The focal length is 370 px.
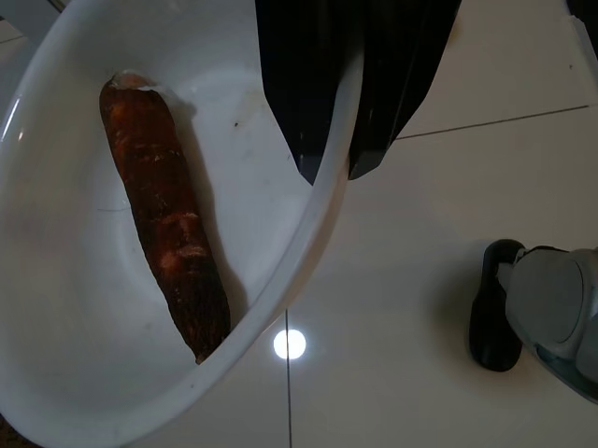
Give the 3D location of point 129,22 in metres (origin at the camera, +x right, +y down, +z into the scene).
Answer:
(-0.071, -0.087, 0.154)

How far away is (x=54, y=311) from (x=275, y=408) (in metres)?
0.493

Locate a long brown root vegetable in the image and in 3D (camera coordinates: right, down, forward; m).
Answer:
(164, 224), at (-0.045, -0.002, 0.125)

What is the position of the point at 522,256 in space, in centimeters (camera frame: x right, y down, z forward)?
(23.2, 2.7, 38.0)

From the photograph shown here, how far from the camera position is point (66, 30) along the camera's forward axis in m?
0.165

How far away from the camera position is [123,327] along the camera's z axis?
0.476ft

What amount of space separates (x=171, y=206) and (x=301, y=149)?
0.217 feet

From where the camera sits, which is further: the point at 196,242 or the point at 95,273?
the point at 95,273

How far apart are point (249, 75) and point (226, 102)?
14 mm

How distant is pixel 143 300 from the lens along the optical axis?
15.0 cm

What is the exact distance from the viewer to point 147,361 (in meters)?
0.129

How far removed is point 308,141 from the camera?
0.253ft

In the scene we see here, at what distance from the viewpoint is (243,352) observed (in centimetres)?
7.6

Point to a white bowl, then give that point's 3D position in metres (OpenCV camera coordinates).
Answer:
(83, 355), at (-0.080, 0.047, 0.136)

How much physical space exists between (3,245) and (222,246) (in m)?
0.100

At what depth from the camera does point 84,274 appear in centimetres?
16.1

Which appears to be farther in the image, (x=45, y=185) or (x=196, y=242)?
(x=45, y=185)

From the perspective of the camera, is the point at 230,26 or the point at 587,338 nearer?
the point at 230,26

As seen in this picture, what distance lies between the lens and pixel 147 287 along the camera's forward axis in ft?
0.500
